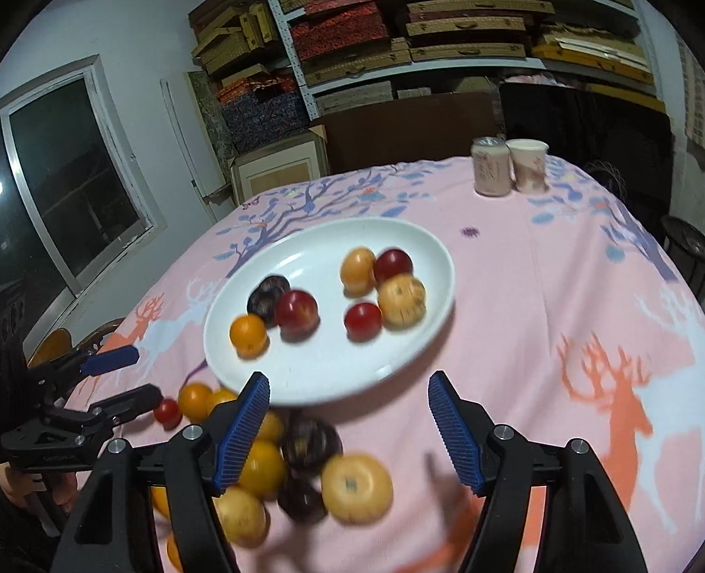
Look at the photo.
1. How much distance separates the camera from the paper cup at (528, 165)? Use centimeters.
Estimated at 36.0 centimeters.
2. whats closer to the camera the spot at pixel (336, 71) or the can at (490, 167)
Should be the can at (490, 167).
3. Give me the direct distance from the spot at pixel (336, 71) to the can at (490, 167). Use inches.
Around 44.9 inches, point to point.
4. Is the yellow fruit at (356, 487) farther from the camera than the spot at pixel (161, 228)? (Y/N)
N
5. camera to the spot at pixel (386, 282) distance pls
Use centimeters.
Approximately 24.2 centimeters.
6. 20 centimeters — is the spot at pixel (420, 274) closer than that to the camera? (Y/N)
N
